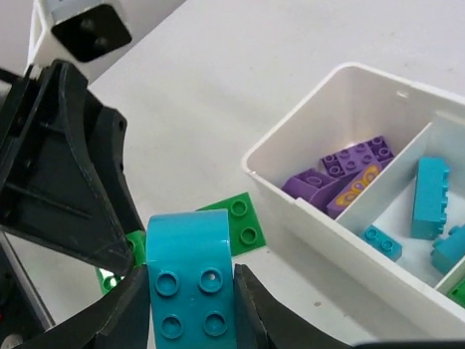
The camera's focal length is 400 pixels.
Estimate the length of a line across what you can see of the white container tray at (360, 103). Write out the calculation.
True size: about 16.2 cm
Edges: (363, 285), (432, 87)
Size in the image = sqrt((432 - 363)^2 + (285 - 87)^2) = 210 px
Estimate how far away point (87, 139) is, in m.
0.272
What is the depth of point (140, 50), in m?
0.665
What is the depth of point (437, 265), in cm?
30.8
